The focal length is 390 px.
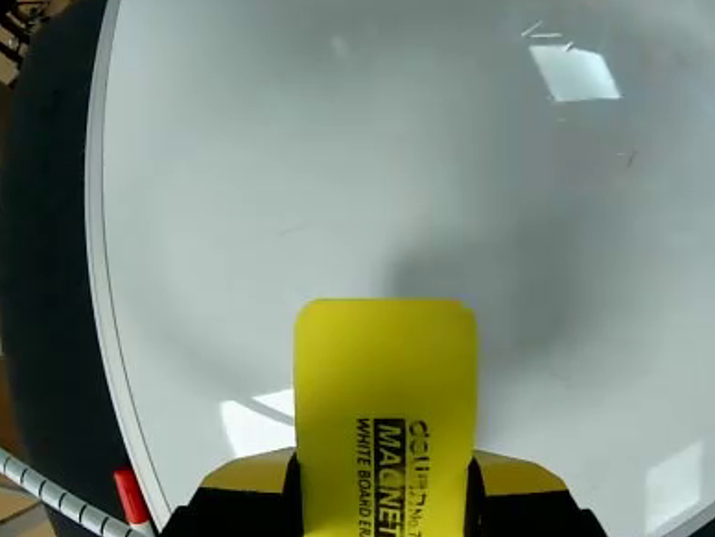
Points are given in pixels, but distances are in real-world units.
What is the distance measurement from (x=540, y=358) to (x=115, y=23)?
40.6 centimetres

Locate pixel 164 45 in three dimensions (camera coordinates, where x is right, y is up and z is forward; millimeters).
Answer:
(-143, 164, 225)

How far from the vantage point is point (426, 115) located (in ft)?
0.657

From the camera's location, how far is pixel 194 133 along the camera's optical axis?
21.2cm

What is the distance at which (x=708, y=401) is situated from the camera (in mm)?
164

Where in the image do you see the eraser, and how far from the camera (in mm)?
[389,464], 88 mm

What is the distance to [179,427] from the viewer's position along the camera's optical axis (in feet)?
0.635

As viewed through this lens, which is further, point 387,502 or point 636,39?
point 636,39

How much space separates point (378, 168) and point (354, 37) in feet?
0.303

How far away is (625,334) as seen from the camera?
17.7 cm

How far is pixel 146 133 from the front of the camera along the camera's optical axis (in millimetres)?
216

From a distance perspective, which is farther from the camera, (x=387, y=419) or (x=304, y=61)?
(x=304, y=61)

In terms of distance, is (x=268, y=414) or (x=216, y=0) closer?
(x=268, y=414)

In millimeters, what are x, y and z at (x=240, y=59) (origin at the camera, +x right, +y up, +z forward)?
(-76, 133, 216)

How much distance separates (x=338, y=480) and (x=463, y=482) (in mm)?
32

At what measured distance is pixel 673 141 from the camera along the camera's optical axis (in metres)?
0.185

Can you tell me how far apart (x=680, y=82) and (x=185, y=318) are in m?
0.374

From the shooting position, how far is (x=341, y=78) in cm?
20.7
